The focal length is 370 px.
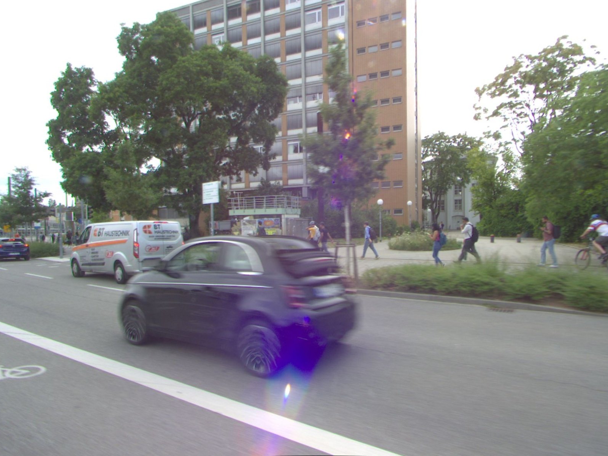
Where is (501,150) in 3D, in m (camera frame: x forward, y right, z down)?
(37.85, 20.40, -7.66)

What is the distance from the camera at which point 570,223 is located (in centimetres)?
2133

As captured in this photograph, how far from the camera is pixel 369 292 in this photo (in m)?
4.60

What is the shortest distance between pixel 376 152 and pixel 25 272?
48.9 ft

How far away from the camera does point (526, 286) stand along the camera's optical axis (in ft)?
24.8

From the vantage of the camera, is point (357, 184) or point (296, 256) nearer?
point (296, 256)

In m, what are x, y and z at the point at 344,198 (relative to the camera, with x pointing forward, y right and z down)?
(10.75, 1.17, -0.80)

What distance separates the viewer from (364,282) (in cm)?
459

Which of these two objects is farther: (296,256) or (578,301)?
(578,301)

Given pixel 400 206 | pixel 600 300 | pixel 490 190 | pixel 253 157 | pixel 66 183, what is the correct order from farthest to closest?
pixel 400 206 → pixel 490 190 → pixel 253 157 → pixel 66 183 → pixel 600 300

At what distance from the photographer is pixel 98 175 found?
30.9 m

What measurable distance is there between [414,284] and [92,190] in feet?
98.5

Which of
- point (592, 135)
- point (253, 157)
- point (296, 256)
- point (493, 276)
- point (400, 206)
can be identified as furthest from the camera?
point (400, 206)

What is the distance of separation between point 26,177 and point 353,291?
3562cm

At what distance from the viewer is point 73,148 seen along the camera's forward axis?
107 feet

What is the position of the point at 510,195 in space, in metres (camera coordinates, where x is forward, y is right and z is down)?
(36.96, 20.86, -3.18)

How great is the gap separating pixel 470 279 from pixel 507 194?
3951 cm

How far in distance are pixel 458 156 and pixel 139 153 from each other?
57.1 metres

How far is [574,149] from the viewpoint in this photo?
41.2 feet

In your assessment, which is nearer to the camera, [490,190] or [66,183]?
[66,183]

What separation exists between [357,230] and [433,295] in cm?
2580

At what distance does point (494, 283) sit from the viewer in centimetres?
788

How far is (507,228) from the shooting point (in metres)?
36.5
